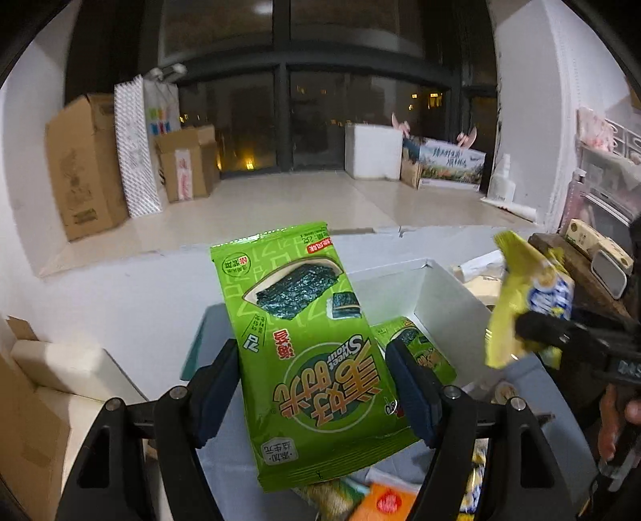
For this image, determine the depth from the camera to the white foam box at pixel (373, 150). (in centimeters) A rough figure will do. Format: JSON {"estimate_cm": 69}
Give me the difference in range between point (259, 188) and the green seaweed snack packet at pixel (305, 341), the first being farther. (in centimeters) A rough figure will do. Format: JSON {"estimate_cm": 54}
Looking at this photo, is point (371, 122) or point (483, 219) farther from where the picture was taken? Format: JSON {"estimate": "point (371, 122)"}
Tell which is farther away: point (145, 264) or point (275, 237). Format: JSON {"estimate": "point (145, 264)"}
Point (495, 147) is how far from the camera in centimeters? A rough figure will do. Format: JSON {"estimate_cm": 61}
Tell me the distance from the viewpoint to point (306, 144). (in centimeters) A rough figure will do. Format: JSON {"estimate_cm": 83}
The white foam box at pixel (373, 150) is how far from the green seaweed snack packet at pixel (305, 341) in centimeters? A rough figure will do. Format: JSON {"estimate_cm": 74}
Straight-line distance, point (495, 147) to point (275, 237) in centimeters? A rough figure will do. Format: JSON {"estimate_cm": 92}
